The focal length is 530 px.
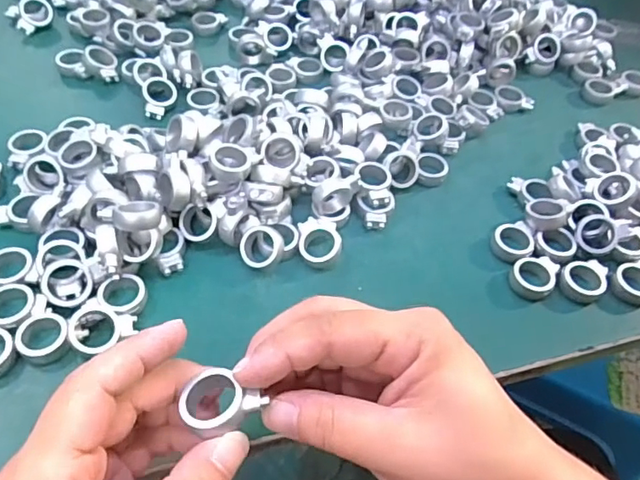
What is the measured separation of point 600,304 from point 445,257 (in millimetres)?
98

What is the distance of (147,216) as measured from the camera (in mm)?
295

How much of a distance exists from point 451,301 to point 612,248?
0.114 metres

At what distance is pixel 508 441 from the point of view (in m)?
0.189

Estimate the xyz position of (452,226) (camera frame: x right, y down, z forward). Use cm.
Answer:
(9.0, -0.9, 35.8)

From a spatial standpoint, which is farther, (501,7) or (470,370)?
(501,7)

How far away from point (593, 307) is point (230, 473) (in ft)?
0.803

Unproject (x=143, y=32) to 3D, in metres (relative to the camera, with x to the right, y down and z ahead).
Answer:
(-0.149, -0.174, 0.444)

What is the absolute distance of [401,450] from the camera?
0.600 ft

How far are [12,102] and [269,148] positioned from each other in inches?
8.60

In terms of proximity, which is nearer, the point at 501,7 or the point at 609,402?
the point at 501,7

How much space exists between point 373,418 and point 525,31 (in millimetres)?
407

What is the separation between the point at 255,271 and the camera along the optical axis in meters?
0.321

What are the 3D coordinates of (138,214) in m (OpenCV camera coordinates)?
(-0.101, -0.014, 0.293)

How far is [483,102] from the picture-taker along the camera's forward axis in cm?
43.4

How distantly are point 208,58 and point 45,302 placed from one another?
0.918 ft

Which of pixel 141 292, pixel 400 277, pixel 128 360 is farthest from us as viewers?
pixel 400 277

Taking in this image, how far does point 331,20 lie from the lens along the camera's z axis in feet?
1.468

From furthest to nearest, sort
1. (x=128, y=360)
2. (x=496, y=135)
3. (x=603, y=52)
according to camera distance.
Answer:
(x=603, y=52)
(x=496, y=135)
(x=128, y=360)

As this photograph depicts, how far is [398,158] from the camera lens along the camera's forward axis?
1.231 feet

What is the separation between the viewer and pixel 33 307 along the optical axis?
286 mm

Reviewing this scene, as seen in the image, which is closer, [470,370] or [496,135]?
[470,370]

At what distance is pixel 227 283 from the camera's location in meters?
0.316
